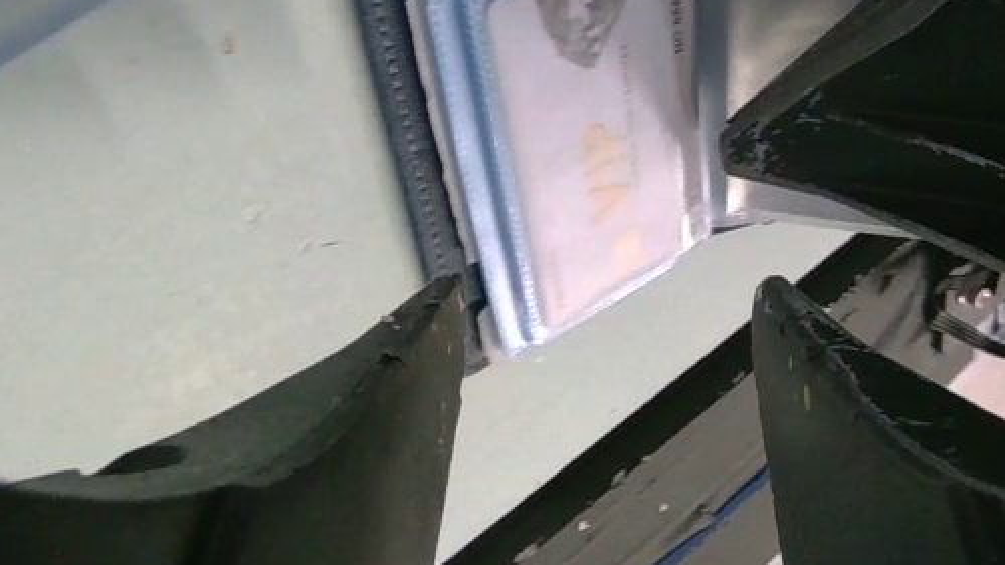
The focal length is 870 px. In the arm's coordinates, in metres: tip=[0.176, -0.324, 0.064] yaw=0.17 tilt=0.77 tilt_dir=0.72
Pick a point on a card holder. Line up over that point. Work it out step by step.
Card holder: at (577, 29)
Spot straight below the gripper: (461, 192)
Gap right in the image: about 0.030 m
Gap up in the image: about 0.029 m
Image right, in the arm's axes = (cos(yaw), sin(yaw)) = (cos(0.17), sin(0.17)) = (0.986, 0.169)
Image up, in the arm's axes = (-sin(yaw), cos(yaw)) = (-0.169, 0.986)
Move = gap right * image right + gap up * image up = 0.030 * (0.986, 0.169) + 0.029 * (-0.169, 0.986) = (0.025, 0.034) m
Target = tip + move = (0.176, -0.324) + (0.025, 0.034) = (0.201, -0.290) m
Length of the move = sqrt(0.025^2 + 0.034^2) = 0.042 m
Already lined up (within 0.02 m)? 0.042 >= 0.02, so no
